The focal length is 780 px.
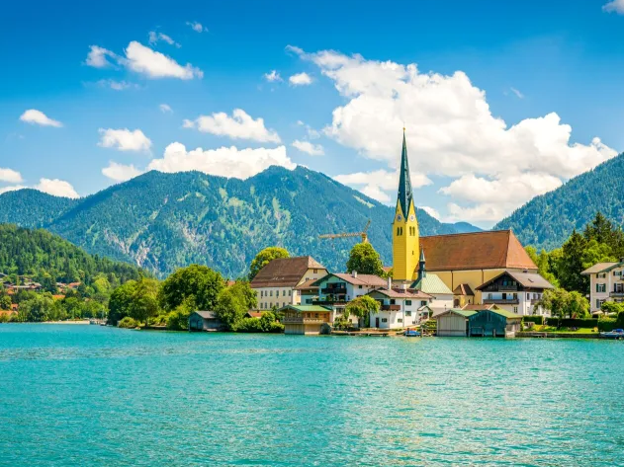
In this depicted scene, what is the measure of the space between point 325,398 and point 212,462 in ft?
49.6

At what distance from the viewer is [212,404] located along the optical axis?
3779cm

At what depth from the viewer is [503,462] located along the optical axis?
82.5 ft

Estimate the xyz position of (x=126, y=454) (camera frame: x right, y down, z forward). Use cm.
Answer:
(-628, 749, 2640)

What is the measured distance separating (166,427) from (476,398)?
1643 centimetres

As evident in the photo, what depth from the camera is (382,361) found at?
62.0 meters

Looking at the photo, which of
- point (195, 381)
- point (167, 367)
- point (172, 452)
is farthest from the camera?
point (167, 367)

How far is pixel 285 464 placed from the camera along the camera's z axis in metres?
24.9

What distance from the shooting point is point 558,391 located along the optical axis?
42.6m

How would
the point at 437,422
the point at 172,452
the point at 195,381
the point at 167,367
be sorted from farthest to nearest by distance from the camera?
the point at 167,367 → the point at 195,381 → the point at 437,422 → the point at 172,452

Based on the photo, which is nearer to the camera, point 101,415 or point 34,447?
point 34,447

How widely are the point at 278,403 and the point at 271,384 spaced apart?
800cm

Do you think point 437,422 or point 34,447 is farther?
point 437,422

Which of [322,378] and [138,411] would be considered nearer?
[138,411]

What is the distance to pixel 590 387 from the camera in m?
44.2

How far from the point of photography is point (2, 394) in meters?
42.3

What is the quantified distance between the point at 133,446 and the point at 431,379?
82.3 ft

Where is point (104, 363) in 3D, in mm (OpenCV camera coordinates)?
(-16545, 10410, 62286)

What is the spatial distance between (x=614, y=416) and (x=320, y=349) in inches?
1859

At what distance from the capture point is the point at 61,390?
43999 mm

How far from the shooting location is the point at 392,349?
78.8 metres

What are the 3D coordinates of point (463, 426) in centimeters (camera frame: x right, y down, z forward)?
(613, 782, 3158)

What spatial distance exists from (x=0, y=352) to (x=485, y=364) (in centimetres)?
4852
